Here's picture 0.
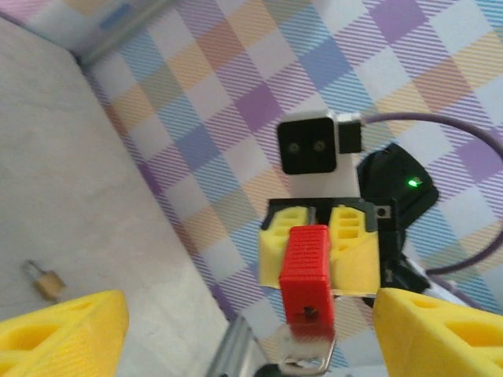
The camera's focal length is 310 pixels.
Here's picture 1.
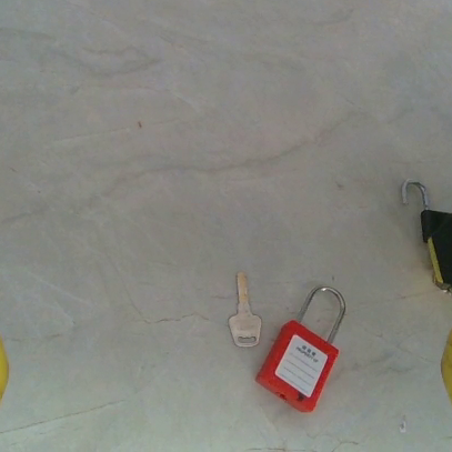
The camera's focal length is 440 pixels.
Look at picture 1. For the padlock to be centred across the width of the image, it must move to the left.
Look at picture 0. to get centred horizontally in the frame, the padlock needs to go right.
